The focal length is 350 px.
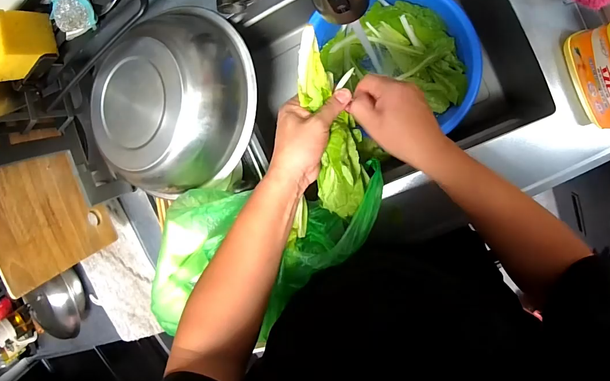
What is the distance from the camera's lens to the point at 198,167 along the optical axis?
542 mm

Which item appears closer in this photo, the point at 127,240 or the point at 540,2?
the point at 540,2

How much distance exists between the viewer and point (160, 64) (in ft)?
1.494

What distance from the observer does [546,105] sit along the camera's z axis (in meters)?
0.444

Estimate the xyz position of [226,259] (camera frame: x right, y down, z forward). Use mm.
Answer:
(-87, 74, 372)

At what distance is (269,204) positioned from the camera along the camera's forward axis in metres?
0.386

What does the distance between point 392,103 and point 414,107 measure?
2.4cm

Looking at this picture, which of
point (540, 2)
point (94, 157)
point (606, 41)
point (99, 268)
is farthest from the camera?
point (99, 268)

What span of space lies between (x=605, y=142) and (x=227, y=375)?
0.622 m

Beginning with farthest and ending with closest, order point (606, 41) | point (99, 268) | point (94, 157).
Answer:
point (99, 268) > point (94, 157) > point (606, 41)

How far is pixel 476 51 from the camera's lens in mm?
531

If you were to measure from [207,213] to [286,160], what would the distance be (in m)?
0.172

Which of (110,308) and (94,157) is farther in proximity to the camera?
(110,308)

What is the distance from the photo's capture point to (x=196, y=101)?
1.549 ft

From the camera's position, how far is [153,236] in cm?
65.7

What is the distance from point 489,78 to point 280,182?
0.511m

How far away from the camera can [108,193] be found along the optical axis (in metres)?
0.576

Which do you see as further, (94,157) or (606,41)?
(94,157)

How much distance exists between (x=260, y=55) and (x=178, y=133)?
31.4 centimetres

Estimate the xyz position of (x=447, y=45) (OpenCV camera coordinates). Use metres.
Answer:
(0.253, -0.270, 0.570)

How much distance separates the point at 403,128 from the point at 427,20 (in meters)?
0.341

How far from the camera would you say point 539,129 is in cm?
44.5

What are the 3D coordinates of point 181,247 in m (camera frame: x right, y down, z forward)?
(-0.190, 0.086, 0.514)
